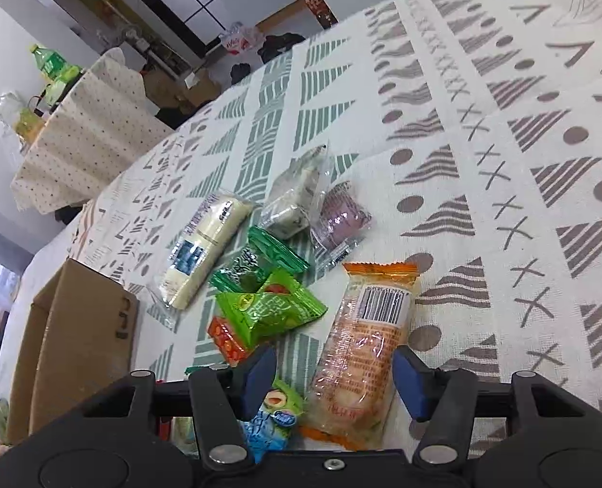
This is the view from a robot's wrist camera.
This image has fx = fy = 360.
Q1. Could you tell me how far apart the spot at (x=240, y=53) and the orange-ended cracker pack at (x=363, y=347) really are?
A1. 259.5 centimetres

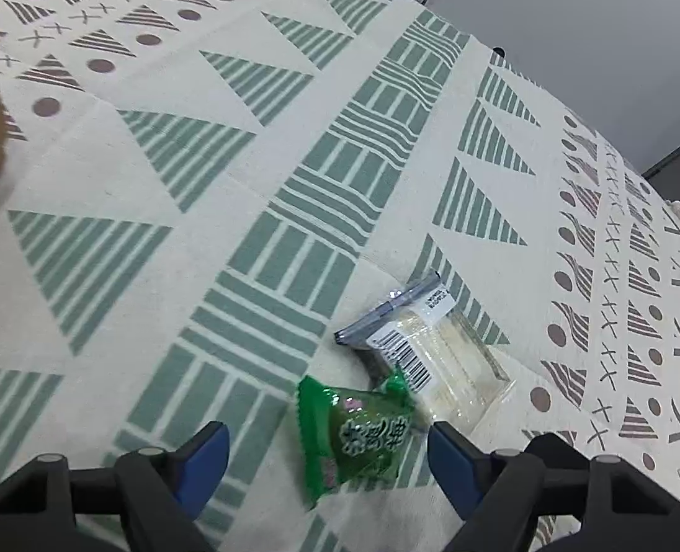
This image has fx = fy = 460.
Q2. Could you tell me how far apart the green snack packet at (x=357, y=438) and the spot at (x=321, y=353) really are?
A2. 5.3 centimetres

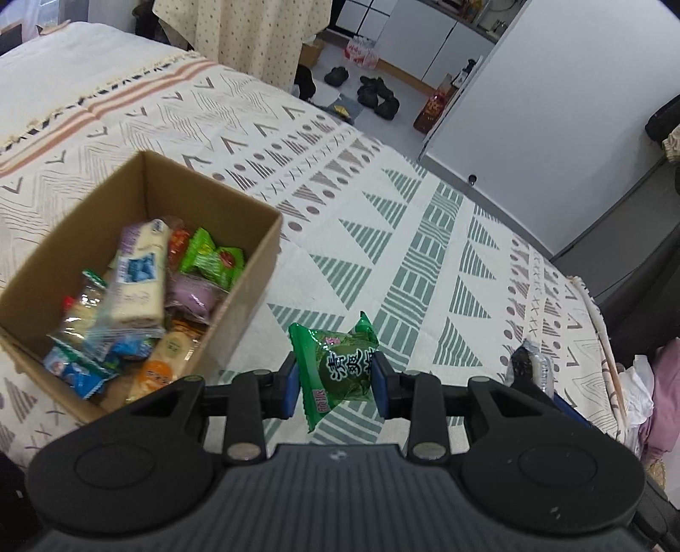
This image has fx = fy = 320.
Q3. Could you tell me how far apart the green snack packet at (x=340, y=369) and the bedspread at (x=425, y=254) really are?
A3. 32.9 centimetres

